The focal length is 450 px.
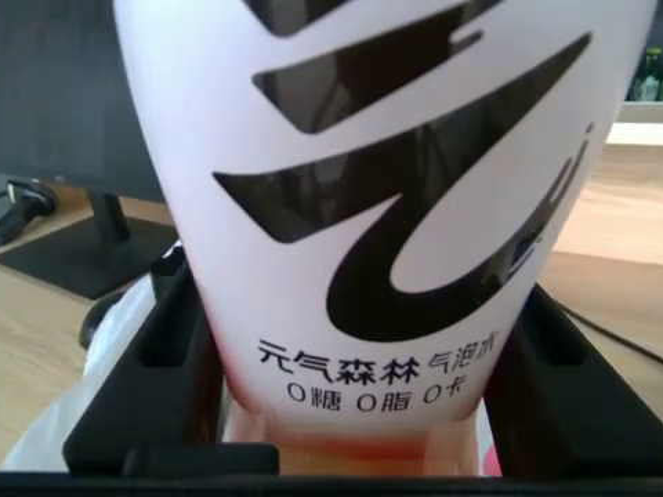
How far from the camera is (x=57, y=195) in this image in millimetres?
755

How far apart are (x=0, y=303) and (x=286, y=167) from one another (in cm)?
57.4

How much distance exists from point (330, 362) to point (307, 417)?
0.02 meters

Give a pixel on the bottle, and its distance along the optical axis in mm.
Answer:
(384,207), 56 mm

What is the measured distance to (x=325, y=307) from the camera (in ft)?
0.22

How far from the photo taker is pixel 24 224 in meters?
0.67

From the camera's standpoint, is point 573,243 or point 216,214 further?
point 573,243

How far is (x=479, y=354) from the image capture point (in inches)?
3.10

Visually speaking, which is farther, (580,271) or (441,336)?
(580,271)

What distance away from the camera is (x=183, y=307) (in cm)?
9.7

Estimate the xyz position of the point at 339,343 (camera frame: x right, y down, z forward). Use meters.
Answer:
(0.001, 0.015, 0.070)

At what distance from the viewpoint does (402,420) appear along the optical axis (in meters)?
0.08

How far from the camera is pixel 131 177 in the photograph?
482mm

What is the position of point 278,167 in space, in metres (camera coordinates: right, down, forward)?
(-0.006, -0.010, 0.054)

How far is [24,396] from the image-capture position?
0.35 meters

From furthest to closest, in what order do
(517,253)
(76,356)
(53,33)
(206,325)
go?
(53,33)
(76,356)
(206,325)
(517,253)

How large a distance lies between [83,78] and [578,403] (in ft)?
1.91
